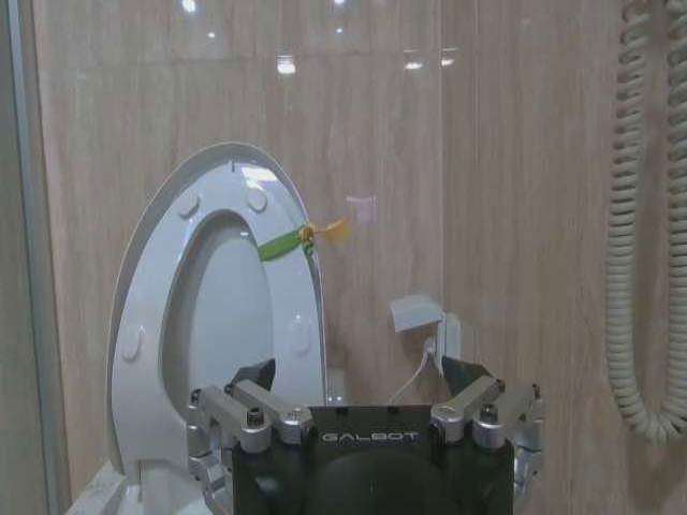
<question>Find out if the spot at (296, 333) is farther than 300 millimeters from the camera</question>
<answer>Yep.</answer>
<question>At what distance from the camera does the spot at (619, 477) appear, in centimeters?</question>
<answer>Approx. 34.1 centimeters.</answer>
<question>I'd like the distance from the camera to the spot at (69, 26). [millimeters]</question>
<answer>Approx. 888 millimeters.</answer>
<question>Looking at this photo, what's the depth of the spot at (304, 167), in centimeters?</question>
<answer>Approx. 92.0 centimeters.</answer>
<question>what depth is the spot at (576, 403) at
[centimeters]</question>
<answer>Approx. 40.3 centimeters.</answer>
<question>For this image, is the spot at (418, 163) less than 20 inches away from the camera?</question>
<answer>Nope.</answer>
